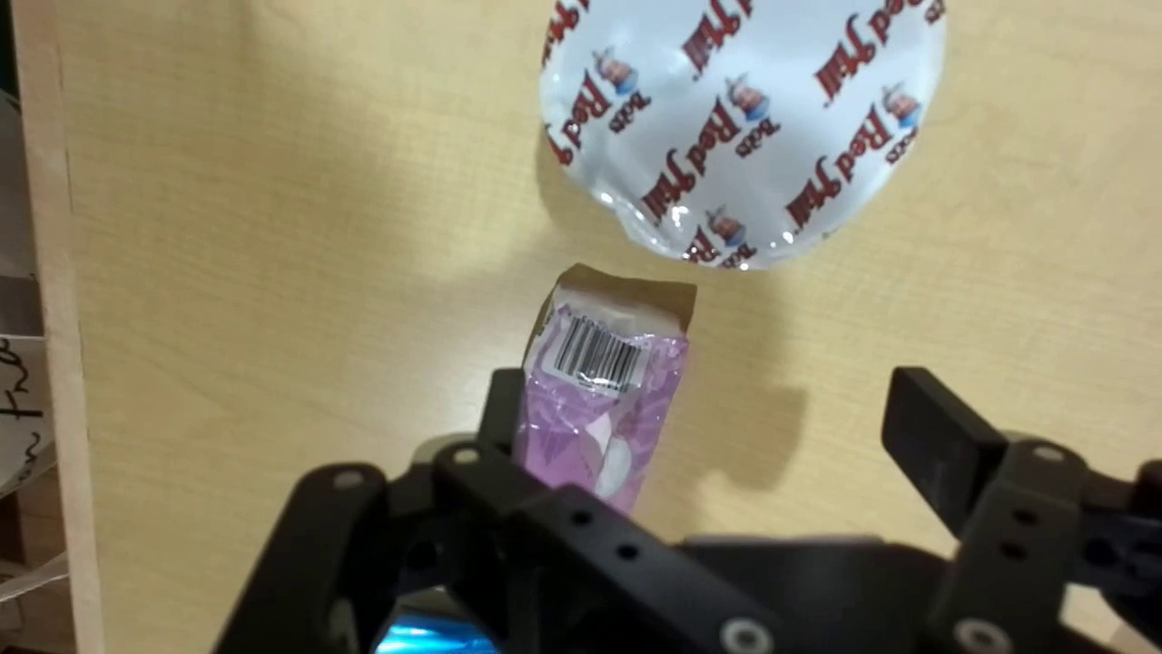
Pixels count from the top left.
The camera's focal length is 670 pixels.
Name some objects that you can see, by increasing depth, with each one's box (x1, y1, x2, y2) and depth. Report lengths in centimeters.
- white foil-lidded cup: [540, 0, 946, 270]; 16.9 cm
- purple snack package: [515, 285, 688, 512]; 27.1 cm

